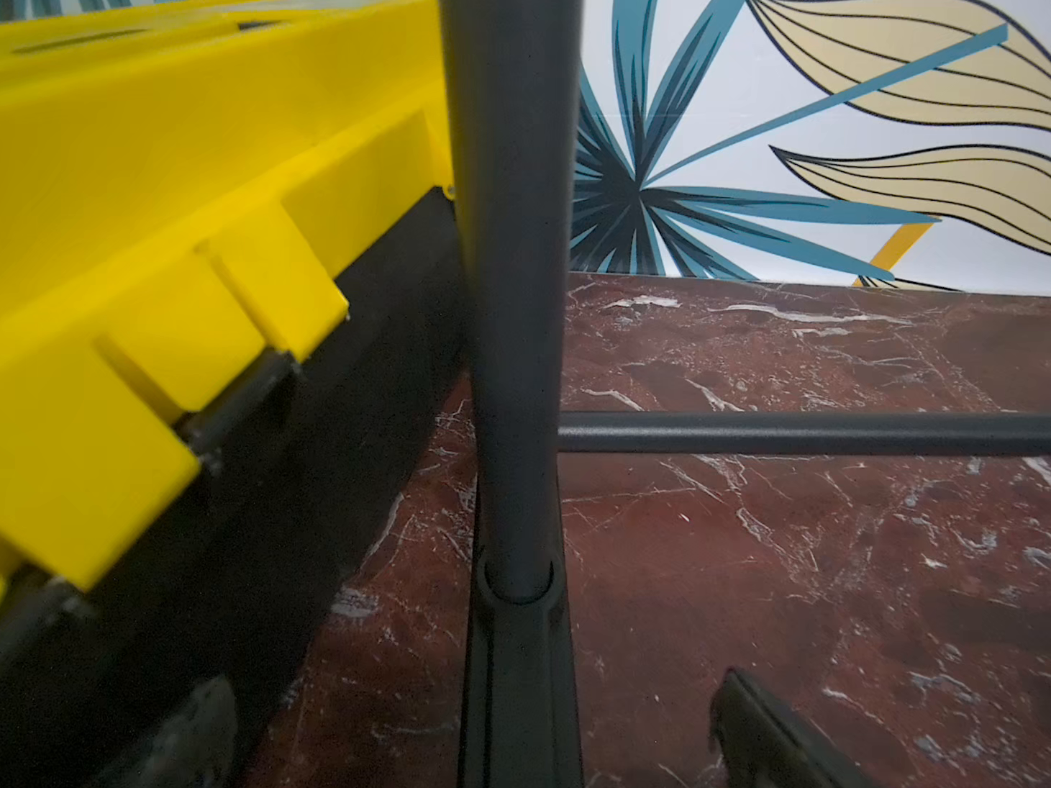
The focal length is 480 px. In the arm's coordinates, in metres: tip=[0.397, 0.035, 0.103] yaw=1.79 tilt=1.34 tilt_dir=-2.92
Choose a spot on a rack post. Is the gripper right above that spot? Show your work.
Rack post: at (516, 286)
Spot straight below the gripper: (476, 780)
Gap right in the picture ≈ 0.009 m
Gap up in the picture ≈ 0.043 m
Picture right, in the arm's axes = (cos(yaw), sin(yaw)) = (cos(1.79), sin(1.79)) = (-0.217, 0.976)
Picture up, in the arm's axes = (-sin(yaw), cos(yaw)) = (-0.976, -0.217)
Move = gap right · picture right + gap up · picture up = 0.009 · (-0.217, 0.976) + 0.043 · (-0.976, -0.217) = (-0.044, -0.001) m
Target = tip + move = (0.397, 0.035) + (-0.044, -0.001) = (0.353, 0.034) m
Distance to move = √((-0.044)² + (-0.001)²) = 0.044 m
Lined up (within 0.02 m)? 0.044 ≥ 0.02, so no
